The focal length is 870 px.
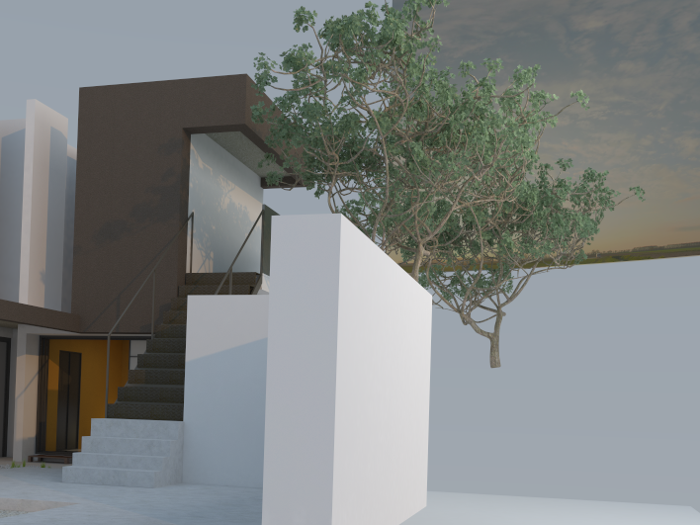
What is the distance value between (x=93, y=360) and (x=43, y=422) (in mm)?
1953

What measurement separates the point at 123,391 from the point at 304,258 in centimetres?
585

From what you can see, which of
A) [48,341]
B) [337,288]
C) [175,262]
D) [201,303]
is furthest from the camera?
[48,341]

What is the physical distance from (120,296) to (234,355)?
3.58 metres

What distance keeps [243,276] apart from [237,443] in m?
3.46

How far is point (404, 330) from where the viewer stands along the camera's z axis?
8201 millimetres

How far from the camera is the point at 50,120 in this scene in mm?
14662

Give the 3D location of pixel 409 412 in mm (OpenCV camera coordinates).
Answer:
(588, 1463, 8463)

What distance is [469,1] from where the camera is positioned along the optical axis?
25.2 meters

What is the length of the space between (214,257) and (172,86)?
2.70 m

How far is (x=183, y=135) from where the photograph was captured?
13.2m

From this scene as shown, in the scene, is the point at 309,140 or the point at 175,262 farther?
the point at 175,262

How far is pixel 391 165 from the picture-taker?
40.2 feet

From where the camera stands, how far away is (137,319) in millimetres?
12873

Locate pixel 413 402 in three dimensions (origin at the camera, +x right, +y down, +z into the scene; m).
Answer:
(0.64, 1.40, 8.69)

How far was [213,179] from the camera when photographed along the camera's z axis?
14.3m

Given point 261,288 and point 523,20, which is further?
point 523,20

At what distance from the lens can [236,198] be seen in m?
15.3

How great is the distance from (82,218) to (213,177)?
2196 mm

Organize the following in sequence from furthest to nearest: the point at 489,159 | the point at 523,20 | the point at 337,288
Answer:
the point at 523,20
the point at 489,159
the point at 337,288

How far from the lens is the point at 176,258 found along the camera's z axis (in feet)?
42.3

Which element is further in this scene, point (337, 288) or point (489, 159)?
point (489, 159)

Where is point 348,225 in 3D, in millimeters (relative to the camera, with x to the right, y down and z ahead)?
(-12, -245, 6081)
